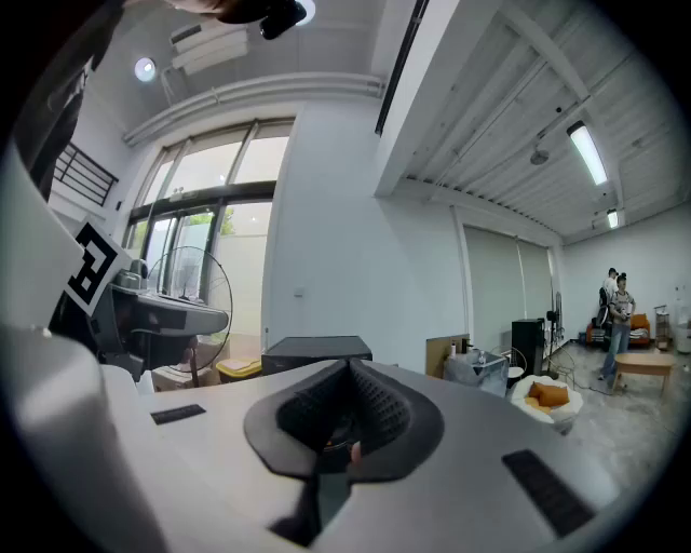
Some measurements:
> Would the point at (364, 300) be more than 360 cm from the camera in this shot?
Nope.
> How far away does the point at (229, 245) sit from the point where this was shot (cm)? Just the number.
197
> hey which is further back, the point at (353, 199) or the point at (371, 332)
point at (353, 199)
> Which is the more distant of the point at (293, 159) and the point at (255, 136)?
point at (255, 136)
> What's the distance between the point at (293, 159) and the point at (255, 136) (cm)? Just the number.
151
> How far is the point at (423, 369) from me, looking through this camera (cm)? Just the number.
160
